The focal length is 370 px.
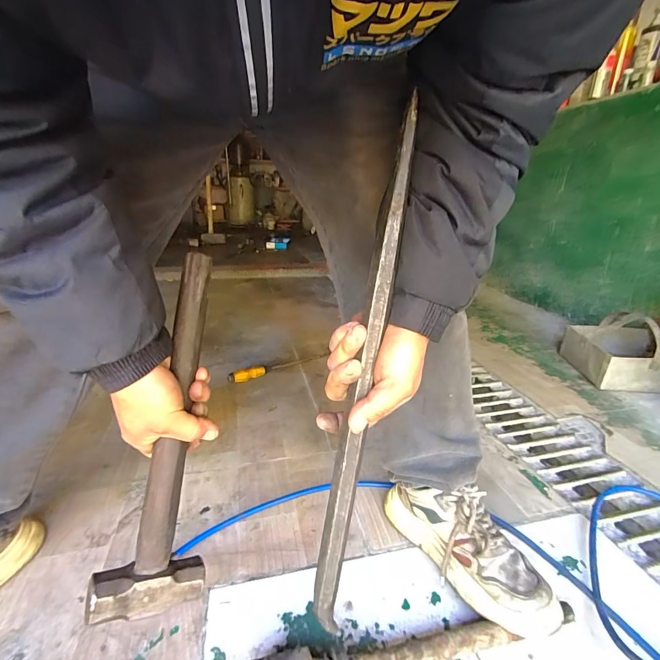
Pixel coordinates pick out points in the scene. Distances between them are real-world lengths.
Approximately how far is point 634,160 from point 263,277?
1.983 meters

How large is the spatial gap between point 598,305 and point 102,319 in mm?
1902

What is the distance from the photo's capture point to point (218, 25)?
0.624ft

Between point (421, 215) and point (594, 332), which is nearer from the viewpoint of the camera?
point (421, 215)

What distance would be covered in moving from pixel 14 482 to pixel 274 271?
2135 millimetres

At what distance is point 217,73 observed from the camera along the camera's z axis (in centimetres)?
21.5

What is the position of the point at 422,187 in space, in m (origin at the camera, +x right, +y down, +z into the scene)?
(0.084, -0.130, 0.339)

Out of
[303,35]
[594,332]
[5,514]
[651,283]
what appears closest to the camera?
[303,35]

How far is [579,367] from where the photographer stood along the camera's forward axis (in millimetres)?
1251

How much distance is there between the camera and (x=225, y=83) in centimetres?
22.2

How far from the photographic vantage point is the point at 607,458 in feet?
2.848

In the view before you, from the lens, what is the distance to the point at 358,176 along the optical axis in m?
0.421

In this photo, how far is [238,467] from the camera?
798 millimetres

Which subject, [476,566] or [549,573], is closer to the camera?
[476,566]

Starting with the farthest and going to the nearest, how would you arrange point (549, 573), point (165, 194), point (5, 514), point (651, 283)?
point (651, 283)
point (549, 573)
point (5, 514)
point (165, 194)

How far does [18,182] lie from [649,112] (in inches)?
77.81

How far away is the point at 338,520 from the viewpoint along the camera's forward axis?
1.244ft

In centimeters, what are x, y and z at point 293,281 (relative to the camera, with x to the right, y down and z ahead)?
(-23.8, -31.8, 243.9)

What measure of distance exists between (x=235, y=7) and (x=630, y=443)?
1183 mm

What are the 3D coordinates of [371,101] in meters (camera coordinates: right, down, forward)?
(0.046, -0.253, 0.410)

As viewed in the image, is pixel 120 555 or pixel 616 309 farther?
pixel 616 309

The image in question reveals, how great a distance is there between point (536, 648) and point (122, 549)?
62.6 cm

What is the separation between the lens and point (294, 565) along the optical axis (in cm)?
58.1
